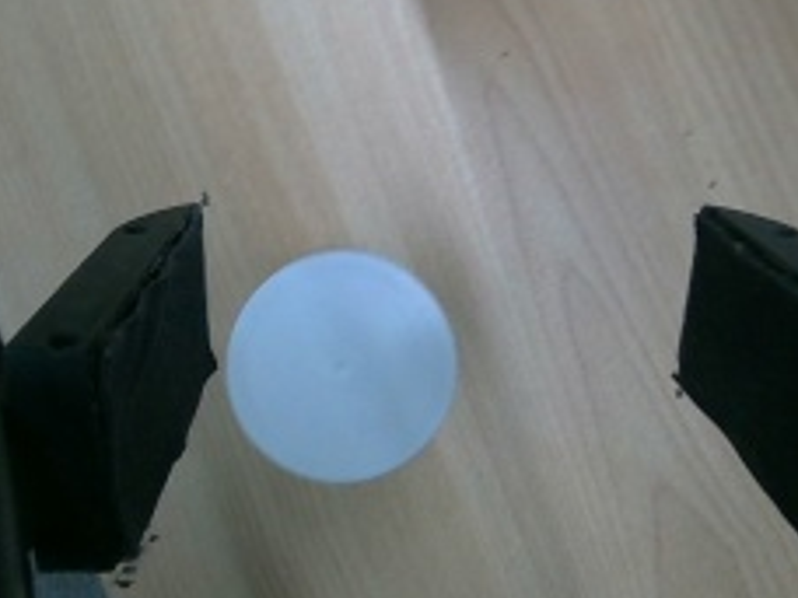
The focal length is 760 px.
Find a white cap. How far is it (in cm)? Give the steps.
Pixel: (341, 365)
Endpoints: (259, 448), (423, 285)
Size in pixels = √((423 − 259)² + (448 − 285)²) = 231 px
True size ≈ 4.0 cm
Distance from the camera = focal length × true size / size in pixels = 760 × 4.0 / 231 = 13.2 cm
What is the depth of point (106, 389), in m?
0.07
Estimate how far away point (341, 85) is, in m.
0.18
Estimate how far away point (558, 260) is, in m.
0.19
